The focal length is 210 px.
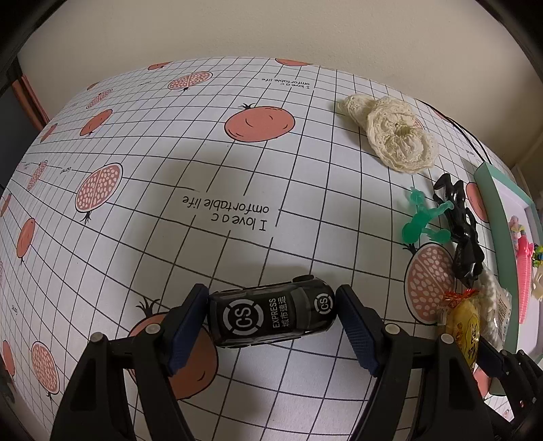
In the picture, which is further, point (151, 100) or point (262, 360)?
point (151, 100)

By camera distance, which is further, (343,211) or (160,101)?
(160,101)

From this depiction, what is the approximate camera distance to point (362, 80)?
250 mm

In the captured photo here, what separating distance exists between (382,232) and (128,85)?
0.490 metres

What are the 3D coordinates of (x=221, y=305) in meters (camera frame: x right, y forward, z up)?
(-0.023, 0.094, -0.035)

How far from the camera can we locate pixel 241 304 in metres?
0.094

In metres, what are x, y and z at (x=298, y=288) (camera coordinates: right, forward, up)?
(0.015, 0.103, -0.028)

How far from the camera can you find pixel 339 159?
0.556ft

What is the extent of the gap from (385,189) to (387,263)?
0.220 feet

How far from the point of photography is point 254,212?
0.146 metres

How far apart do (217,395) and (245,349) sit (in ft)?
0.125

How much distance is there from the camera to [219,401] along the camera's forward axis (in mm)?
94

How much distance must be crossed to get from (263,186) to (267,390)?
14.1cm

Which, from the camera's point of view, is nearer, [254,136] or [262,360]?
[262,360]

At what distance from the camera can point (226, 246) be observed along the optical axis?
0.136m

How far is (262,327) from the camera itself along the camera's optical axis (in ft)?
0.296

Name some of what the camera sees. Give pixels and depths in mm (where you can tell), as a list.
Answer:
- white tablecloth (203,152): 170 mm
- plain cream wall (271,30)
- thin black cable (450,120)

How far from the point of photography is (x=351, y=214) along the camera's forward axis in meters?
0.147
